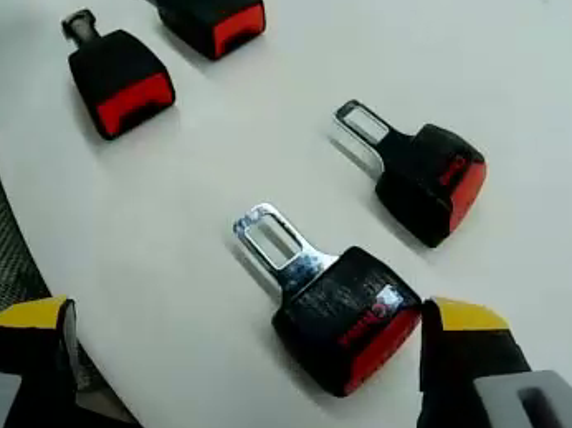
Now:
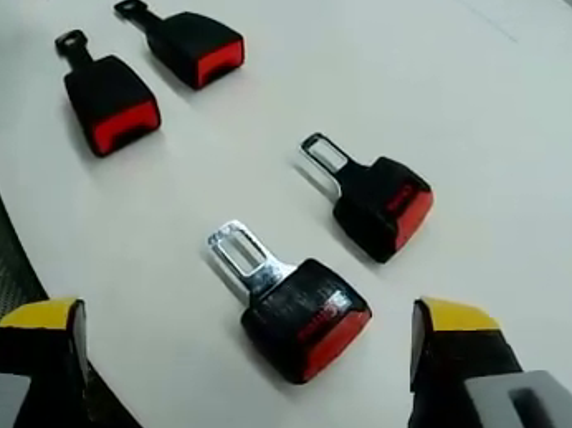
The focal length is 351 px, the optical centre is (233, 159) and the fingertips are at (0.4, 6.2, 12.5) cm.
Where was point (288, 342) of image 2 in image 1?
[328, 348]
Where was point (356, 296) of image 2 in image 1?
[408, 292]
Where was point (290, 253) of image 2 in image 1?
[329, 241]
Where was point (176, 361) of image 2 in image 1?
[199, 369]
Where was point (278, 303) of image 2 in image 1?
[316, 301]
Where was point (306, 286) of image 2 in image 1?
[350, 280]
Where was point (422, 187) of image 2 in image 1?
[475, 158]
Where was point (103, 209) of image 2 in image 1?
[113, 196]
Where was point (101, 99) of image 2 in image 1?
[108, 77]
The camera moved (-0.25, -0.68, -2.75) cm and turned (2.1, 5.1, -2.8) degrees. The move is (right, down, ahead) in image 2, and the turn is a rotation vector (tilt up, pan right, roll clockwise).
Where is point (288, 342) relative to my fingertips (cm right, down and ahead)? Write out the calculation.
Match in image 1: (328, 348)
Lens distortion: large, but it mostly cancels out here
With the camera's turn undone = (328, 348) rotated by (-2.1, -5.1, 2.8) degrees = (287, 365)
Disparity in y = 365 - 342 = 23 px
Pixels from centre = 365 - 159 = 206 px
Depth = (focal length * move down - pixels from centre * move ahead) / disparity = (351 * (-0.68) - 206 * (-2.75)) / 23 = (-238.68 - (-566.5)) / 23 = 327.82 / 23 = 14.3 cm
Right of the camera ≈ 2.5 cm
Down from the camera ≈ 8.4 cm
Offset = (right, down, depth) - fingertips = (2.5, 8.4, 14.3) - (0.4, 6.2, 12.5) = (2.1, 2.2, 1.8) cm
Would closing now pinch that exact spot? no
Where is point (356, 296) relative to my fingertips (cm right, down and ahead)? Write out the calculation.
Match in image 1: (408, 292)
Lens distortion: too large to triangulate
Depth ≈ 15.4 cm
Right of the camera ≈ 6.0 cm
Down from the camera ≈ 6.7 cm
Offset = (right, down, depth) - fingertips = (6.0, 6.7, 15.4) - (0.4, 6.2, 12.5) = (5.6, 0.5, 2.9) cm
Would closing now pinch that exact spot? no
